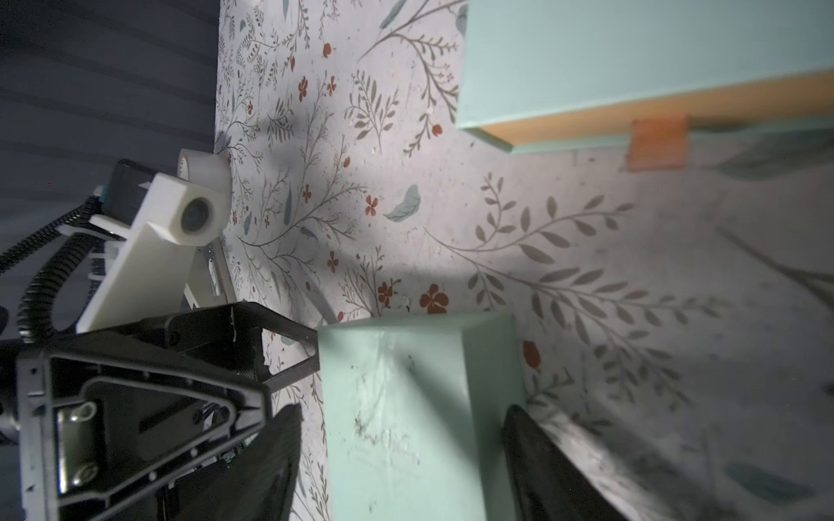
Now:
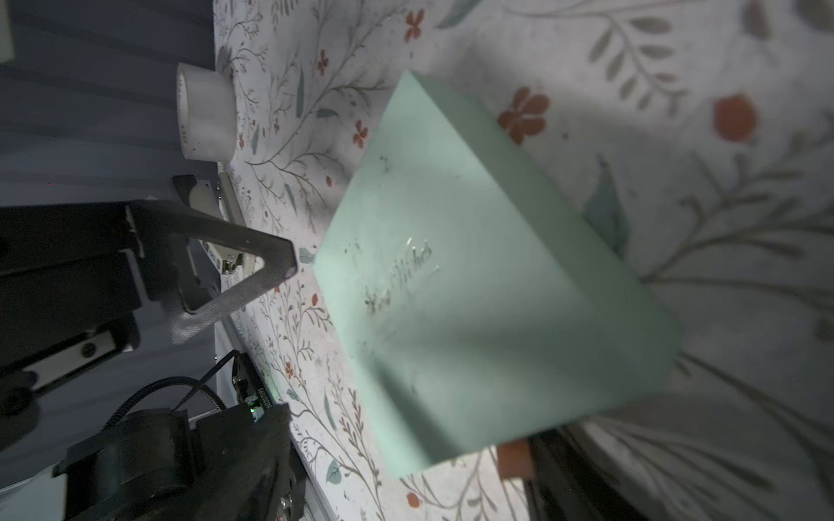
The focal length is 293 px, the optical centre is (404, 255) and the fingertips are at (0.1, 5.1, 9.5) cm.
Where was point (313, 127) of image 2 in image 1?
[297, 238]
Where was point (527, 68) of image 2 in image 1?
[436, 273]
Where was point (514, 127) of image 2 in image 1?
[429, 306]
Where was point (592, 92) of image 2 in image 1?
[469, 306]
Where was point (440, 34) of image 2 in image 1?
[387, 222]
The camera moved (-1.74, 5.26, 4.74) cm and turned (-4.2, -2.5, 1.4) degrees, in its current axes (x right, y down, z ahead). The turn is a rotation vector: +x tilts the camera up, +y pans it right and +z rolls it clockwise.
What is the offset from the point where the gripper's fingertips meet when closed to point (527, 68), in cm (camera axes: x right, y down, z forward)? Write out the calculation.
Match in image 1: (436, 273)
Lens distortion: small, but non-square pixels can throw off triangulation
Depth by eye ≈ 9.3 cm
Right of the camera ≈ 3.9 cm
Down from the camera ≈ -5.5 cm
Offset = (right, down, depth) - fingertips = (3.9, -5.5, 9.3) - (0.1, 5.1, 9.5) = (3.8, -10.6, -0.2) cm
Between the fingers? no
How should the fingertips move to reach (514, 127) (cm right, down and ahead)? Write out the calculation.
Match in image 1: (429, 306)
Lens distortion: small, but non-square pixels can throw off triangulation
Depth by eye ≈ 9.7 cm
Right of the camera ≈ 3.6 cm
Down from the camera ≈ -4.0 cm
Offset = (right, down, depth) - fingertips = (3.6, -4.0, 9.7) - (0.1, 5.1, 9.5) = (3.5, -9.1, 0.2) cm
Between the fingers? no
